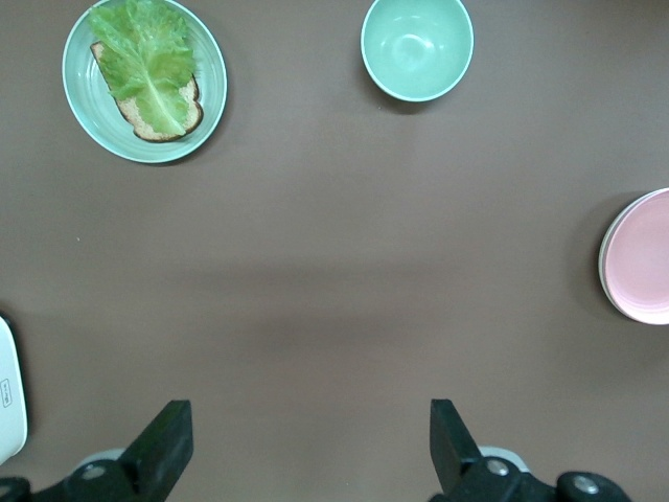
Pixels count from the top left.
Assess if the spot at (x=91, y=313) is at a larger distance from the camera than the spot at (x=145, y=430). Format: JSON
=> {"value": true}
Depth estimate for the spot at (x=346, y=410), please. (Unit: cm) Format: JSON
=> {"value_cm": 61.3}
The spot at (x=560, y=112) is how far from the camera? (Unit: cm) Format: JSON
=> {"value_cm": 54.8}
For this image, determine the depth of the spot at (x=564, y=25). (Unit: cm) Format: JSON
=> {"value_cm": 52.8}
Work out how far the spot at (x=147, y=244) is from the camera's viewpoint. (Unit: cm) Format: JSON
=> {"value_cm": 55.9}
